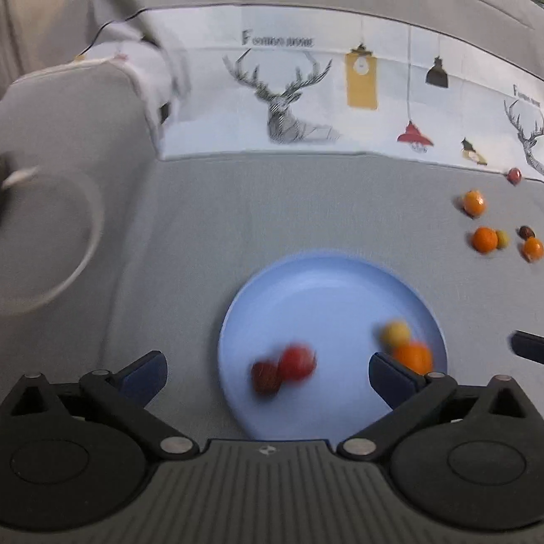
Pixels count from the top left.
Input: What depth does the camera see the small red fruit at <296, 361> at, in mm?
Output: 230 mm
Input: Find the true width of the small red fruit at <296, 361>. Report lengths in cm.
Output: 2.9 cm
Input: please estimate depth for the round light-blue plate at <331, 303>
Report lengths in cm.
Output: 28.5 cm
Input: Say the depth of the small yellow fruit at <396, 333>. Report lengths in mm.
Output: 253 mm
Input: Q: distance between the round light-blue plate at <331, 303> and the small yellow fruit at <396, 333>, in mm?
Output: 67 mm
